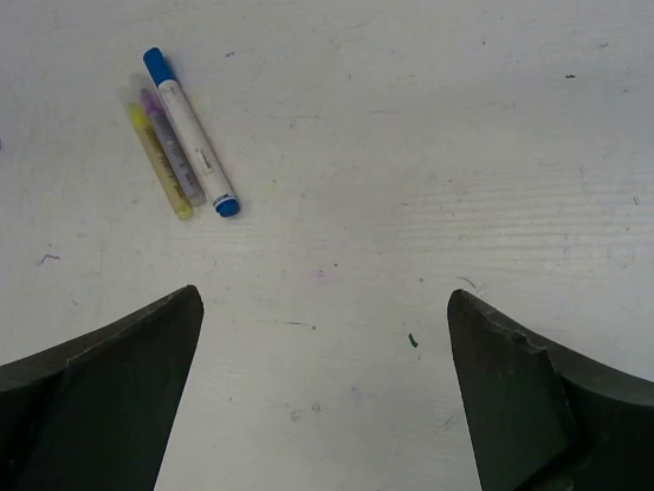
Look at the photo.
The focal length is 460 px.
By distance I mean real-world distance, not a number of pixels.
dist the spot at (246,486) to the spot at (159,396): 8.3 inches
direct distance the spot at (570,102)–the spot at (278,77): 7.2 inches
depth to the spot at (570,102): 9.4 inches
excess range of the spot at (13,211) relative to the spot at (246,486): 4.6 inches
